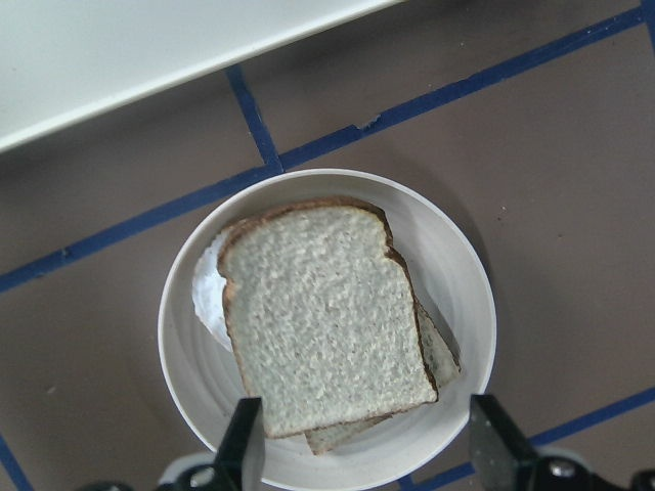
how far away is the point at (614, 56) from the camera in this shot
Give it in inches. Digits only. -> 11.2
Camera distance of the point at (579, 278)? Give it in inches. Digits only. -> 12.1
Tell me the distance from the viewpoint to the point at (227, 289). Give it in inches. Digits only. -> 9.8
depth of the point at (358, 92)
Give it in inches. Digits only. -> 11.1
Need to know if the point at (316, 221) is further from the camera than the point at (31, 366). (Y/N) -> N.
